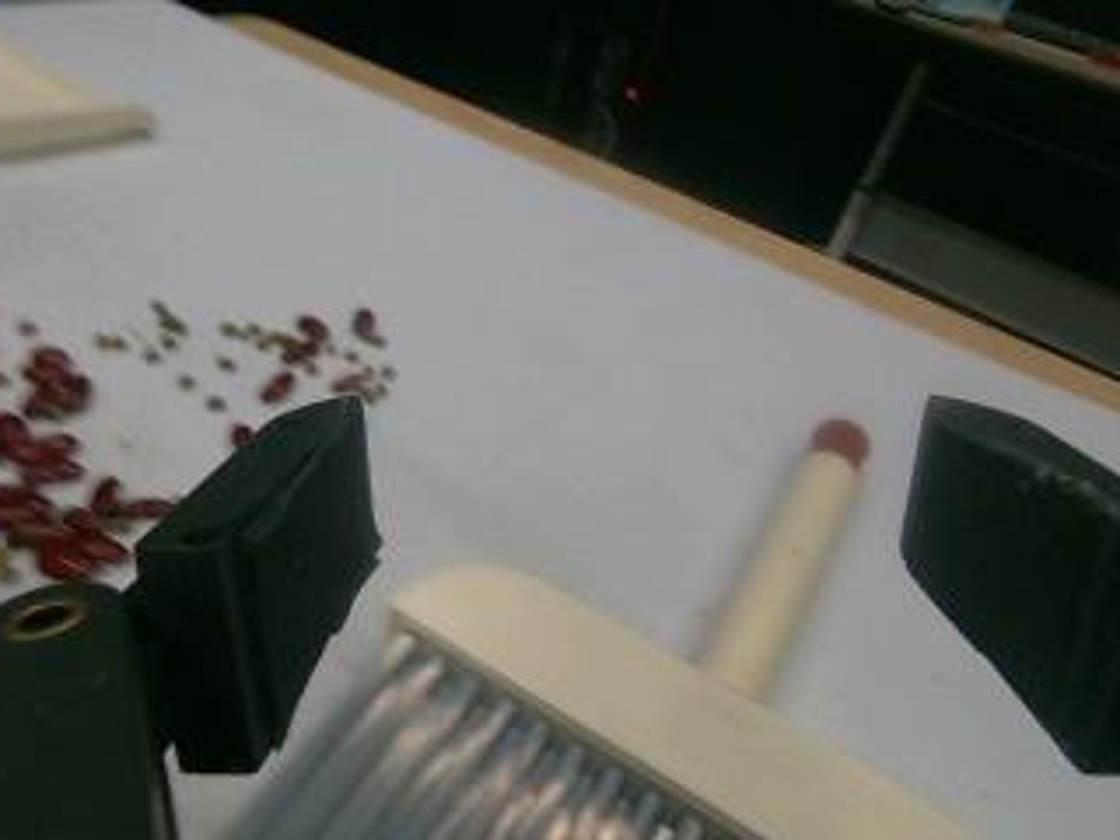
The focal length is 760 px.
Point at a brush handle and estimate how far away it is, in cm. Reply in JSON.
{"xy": [754, 638], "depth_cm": 22.0}
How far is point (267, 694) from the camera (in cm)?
6.9
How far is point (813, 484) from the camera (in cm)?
27.0
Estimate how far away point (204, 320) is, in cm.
29.1
